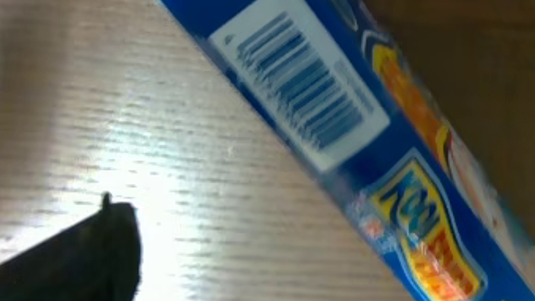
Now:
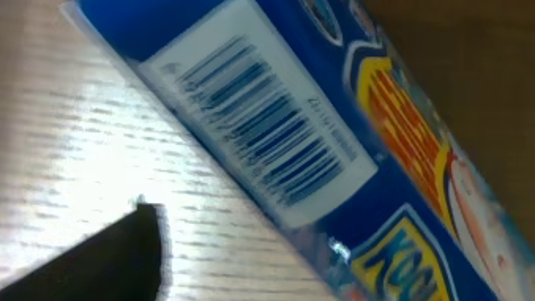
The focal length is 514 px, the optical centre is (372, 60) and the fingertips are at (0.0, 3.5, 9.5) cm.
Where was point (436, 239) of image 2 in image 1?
[439, 179]
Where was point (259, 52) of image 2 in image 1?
[298, 26]
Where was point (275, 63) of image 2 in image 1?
[309, 35]
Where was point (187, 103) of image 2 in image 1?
[241, 68]
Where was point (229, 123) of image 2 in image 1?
[273, 84]
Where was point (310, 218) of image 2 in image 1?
[336, 160]
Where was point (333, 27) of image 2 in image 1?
[351, 16]
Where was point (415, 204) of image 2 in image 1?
[421, 149]
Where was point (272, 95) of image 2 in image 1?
[307, 60]
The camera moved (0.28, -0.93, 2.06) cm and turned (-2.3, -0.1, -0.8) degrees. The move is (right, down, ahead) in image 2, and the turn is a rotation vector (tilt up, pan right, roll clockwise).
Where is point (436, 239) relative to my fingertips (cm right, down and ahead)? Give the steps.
Same point in image 1: (439, 179)
Lens distortion: small
Corrected for the turn = (439, 179) rotated by (2.3, 0.1, 0.8) degrees = (438, 158)
Parallax in y = 158 - 239 = -81 px
Pixels from centre = 158 - 60 = 98 px
Depth = (focal length · move down - pixels from centre · move ahead) / parallax = (514 · (-0.93) - 98 · 2.06) / (-81) = (-478.02 - 201.88) / (-81) = -679.9 / (-81) = 8.4 cm
Right of the camera = (x - centre x) · depth / focal length = (436 - 372) · 8.4 / 514 = 1.0 cm
Down from the camera = (y - centre y) · depth / focal length = (239 - 60) · 8.4 / 514 = 2.9 cm
From the fingertips = (right, down, depth) - fingertips = (1.0, 2.9, 8.4) - (0.0, 3.5, 9.5) = (1.0, -0.6, -1.1) cm
Between the fingers? yes
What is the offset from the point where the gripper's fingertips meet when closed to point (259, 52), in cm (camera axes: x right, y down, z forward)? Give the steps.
Same point in image 1: (298, 26)
Lens distortion: small
Corrected for the turn = (298, 26) rotated by (2.3, 0.1, 0.8) degrees = (299, 4)
Parallax in y = 4 - 52 = -48 px
Pixels from centre = 4 - 60 = -56 px
Depth = (focal length · move down - pixels from centre · move ahead) / parallax = (514 · (-0.93) - (-56) · 2.06) / (-48) = (-478.02 - (-115.36)) / (-48) = -362.66 / (-48) = 7.6 cm
Right of the camera = (x - centre x) · depth / focal length = (259 - 372) · 7.6 / 514 = -1.7 cm
Down from the camera = (y - centre y) · depth / focal length = (52 - 60) · 7.6 / 514 = -0.1 cm
From the fingertips = (right, down, depth) - fingertips = (-1.7, -0.1, 7.6) - (0.0, 3.5, 9.5) = (-1.7, -3.6, -1.9) cm
Between the fingers? no
